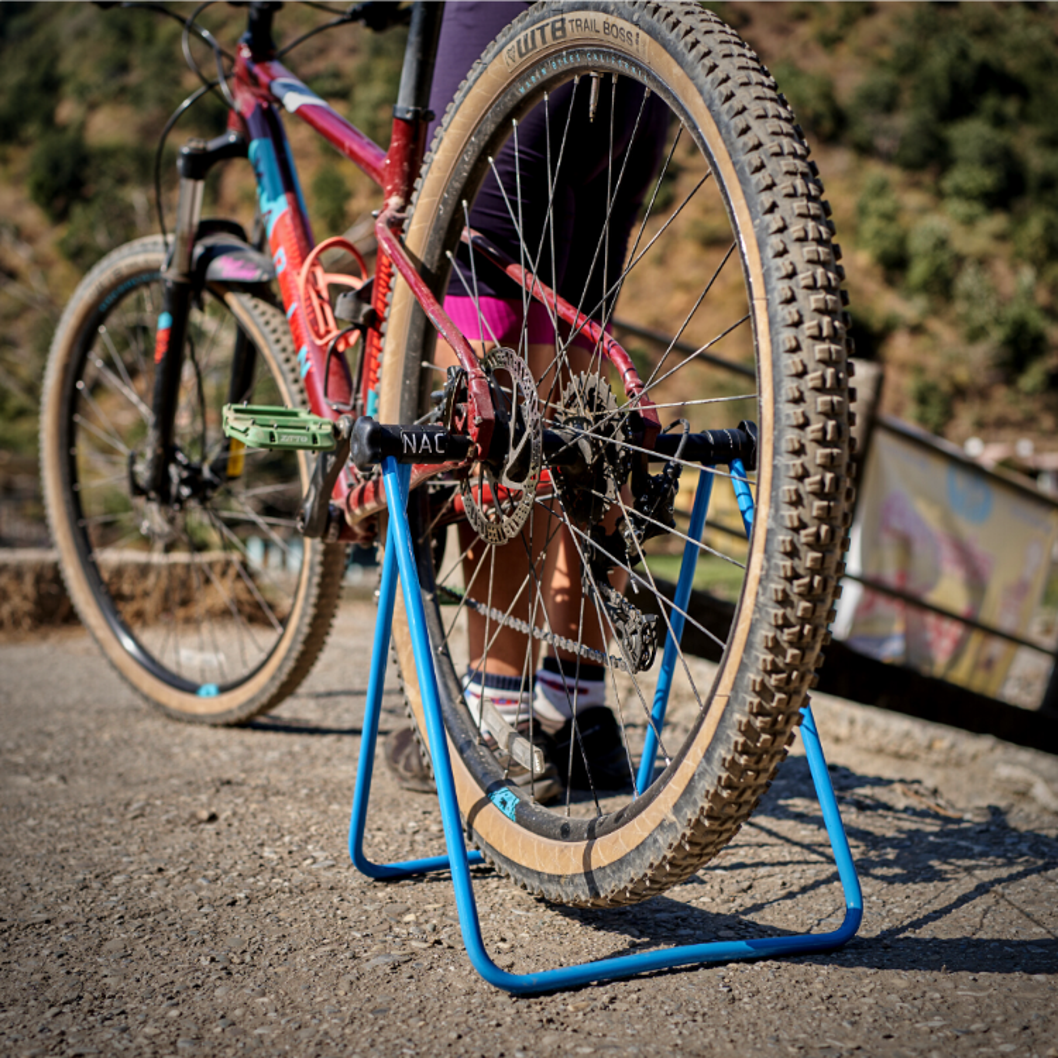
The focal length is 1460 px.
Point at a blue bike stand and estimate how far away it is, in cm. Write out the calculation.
Position in the image: (450, 804)
Opposite edges: (374, 660), (806, 952)
Span in the image = sqrt((806 - 374)^2 + (952 - 660)^2) = 521 px
Physical span: about 44.7 cm
Distance from the camera = focal length * physical span / span in the image = 1460 * 44.7 / 521 = 125.3 cm
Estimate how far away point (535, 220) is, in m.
1.56
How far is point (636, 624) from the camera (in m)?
1.27
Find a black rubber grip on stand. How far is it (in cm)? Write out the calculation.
Position in the image: (405, 443)
Opposite edges: (353, 442), (471, 446)
Span in the image = sqrt((471 - 353)^2 + (446 - 442)^2) = 118 px
Physical span: about 10.7 cm
Distance from the camera = focal length * physical span / span in the image = 1460 * 10.7 / 118 = 132.4 cm
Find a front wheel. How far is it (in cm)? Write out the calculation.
Position in the image: (223, 512)
Opposite edges: (117, 250), (236, 720)
Span in the image = sqrt((236 - 117)^2 + (720 - 250)^2) = 485 px
Physical span: about 68.9 cm
Distance from the camera = focal length * physical span / span in the image = 1460 * 68.9 / 485 = 207.4 cm
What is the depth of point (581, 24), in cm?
128.7
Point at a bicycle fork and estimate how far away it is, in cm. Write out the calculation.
Position in the image: (177, 333)
Opposite edges: (168, 502), (205, 141)
Span in the image = sqrt((205 - 168)^2 + (502 - 141)^2) = 363 px
Physical span: about 47.2 cm
Distance from the camera = focal length * physical span / span in the image = 1460 * 47.2 / 363 = 189.8 cm
